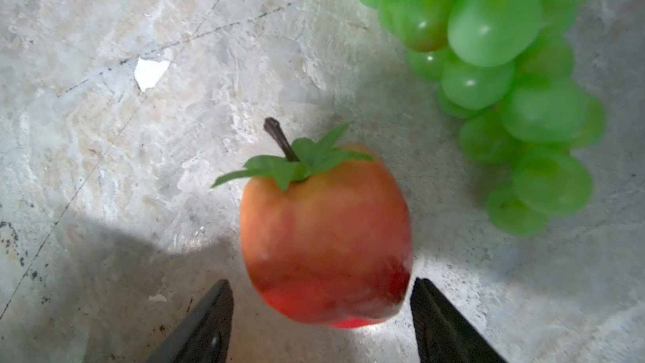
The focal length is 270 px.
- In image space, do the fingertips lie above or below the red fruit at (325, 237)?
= below
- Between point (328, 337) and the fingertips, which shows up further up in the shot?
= the fingertips
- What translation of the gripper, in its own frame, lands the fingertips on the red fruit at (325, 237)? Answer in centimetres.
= 0.2 right, 3.4 up, 0.8 back
